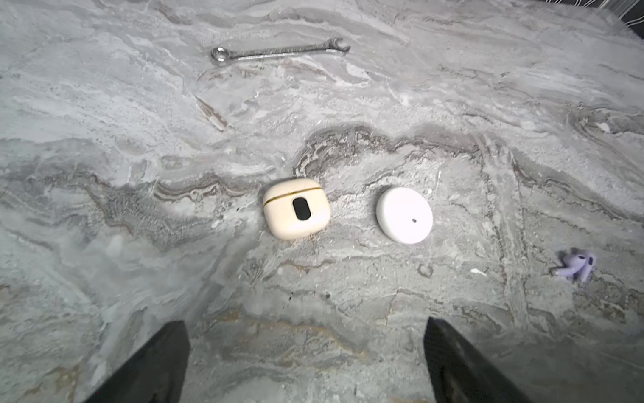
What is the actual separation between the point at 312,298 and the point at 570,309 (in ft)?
0.76

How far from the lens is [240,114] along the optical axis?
0.28 metres

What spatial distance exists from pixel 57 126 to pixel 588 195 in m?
0.55

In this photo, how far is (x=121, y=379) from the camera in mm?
73

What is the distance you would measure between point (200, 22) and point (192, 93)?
0.12m

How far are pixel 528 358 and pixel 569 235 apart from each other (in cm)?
14.0

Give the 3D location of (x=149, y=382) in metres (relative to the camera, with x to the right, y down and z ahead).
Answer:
(-0.044, 0.043, 0.075)

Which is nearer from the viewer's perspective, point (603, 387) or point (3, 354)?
point (3, 354)

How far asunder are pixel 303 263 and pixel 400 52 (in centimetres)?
31.4

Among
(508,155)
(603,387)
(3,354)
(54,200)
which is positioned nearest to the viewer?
(3,354)

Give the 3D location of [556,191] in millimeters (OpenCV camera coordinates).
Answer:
(261, -12, 332)

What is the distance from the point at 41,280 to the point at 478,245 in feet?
1.14

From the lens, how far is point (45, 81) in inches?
9.88

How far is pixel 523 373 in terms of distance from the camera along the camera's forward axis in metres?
0.24

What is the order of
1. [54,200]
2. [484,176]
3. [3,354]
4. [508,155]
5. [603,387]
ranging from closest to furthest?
[3,354], [54,200], [603,387], [484,176], [508,155]

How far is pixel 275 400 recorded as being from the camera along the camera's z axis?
0.632 ft

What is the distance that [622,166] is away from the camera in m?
0.38

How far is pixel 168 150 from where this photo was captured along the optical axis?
0.25 meters

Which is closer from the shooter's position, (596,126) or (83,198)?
(83,198)

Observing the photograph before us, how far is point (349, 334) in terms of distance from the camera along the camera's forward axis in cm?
21.9

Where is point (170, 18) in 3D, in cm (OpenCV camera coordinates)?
(-18.7, -21.0, 32.4)

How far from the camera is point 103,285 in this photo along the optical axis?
0.641 feet
